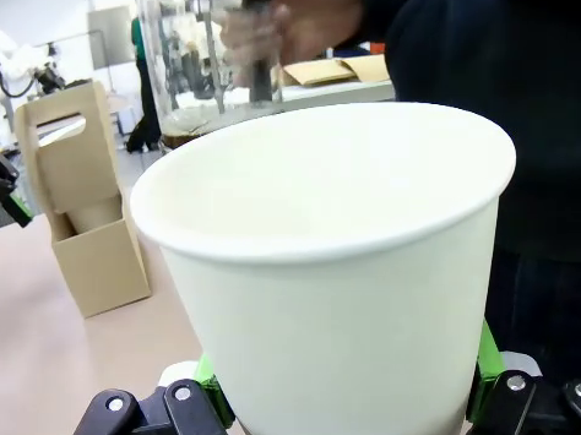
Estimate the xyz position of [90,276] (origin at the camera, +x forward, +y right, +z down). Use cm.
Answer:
(42.7, -20.7, 6.1)

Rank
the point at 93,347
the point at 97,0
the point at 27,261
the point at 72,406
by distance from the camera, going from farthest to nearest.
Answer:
the point at 97,0
the point at 27,261
the point at 93,347
the point at 72,406

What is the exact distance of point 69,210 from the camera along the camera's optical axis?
18.99 inches

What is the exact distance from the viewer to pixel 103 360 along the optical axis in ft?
1.22

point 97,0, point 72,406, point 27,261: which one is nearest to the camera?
point 72,406

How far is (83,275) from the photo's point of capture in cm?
42.4

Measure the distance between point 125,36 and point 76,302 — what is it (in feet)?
20.43

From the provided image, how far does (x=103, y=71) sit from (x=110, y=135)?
6018 millimetres

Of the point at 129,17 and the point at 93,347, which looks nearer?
the point at 93,347

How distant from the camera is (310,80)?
65.63 inches

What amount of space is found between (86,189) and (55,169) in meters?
0.04

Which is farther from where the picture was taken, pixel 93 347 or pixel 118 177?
pixel 118 177

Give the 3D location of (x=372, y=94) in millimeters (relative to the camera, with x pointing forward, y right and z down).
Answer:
(1692, 316, -483)

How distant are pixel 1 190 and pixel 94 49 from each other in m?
6.08

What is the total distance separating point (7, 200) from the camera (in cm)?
42.2

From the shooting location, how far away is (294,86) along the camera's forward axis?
5.695 feet

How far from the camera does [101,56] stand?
5.58 m

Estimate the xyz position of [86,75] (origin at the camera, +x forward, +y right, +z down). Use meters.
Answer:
(5.559, -2.872, -1.939)

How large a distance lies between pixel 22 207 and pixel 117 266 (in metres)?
0.13

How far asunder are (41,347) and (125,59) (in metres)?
6.23

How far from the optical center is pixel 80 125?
0.47m

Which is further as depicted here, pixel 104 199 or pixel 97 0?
pixel 97 0

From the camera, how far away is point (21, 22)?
4835 millimetres
